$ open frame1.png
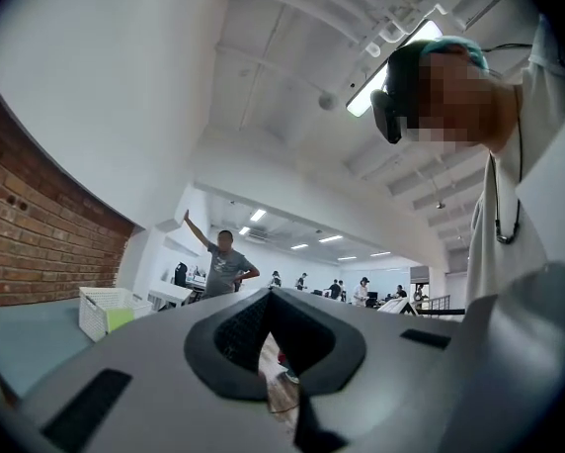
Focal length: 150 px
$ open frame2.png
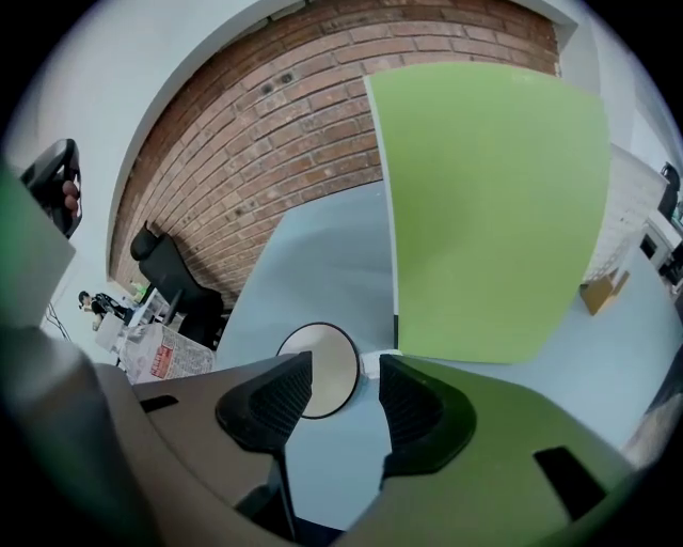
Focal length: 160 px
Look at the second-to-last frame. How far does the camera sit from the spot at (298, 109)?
Approx. 5.5 ft
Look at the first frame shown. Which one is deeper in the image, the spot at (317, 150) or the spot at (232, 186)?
The spot at (317, 150)
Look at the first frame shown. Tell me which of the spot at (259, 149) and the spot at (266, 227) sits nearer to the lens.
The spot at (259, 149)
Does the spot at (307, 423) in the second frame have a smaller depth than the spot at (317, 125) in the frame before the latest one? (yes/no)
Yes
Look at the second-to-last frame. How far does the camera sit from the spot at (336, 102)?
Approx. 3.8 ft
